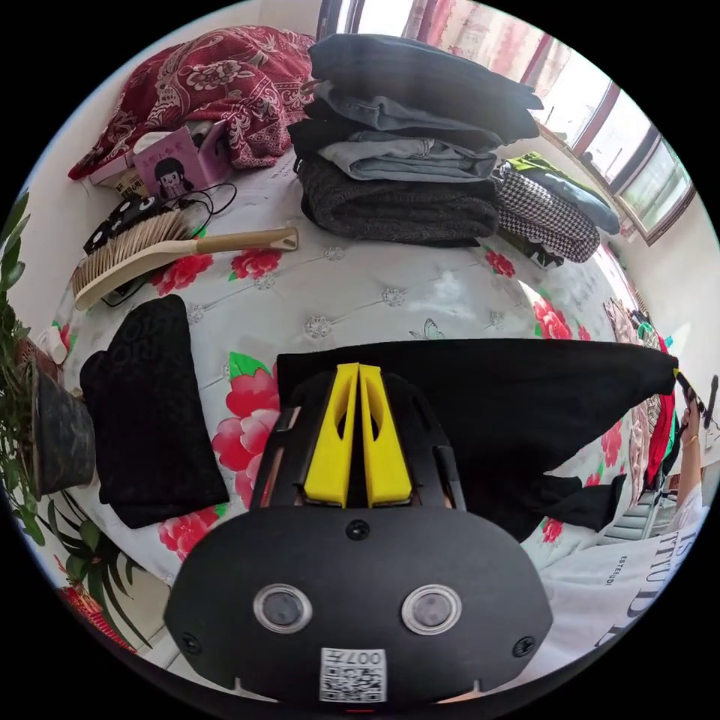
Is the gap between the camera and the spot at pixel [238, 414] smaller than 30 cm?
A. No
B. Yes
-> B
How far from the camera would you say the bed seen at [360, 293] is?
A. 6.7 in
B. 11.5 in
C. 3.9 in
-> B
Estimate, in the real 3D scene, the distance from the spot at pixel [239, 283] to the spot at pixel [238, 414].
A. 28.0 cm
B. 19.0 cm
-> B
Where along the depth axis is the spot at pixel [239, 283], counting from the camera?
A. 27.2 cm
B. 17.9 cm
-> A
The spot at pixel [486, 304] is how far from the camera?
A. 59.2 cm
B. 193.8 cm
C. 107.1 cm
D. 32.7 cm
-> D
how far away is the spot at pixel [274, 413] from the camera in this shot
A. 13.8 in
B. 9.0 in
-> B
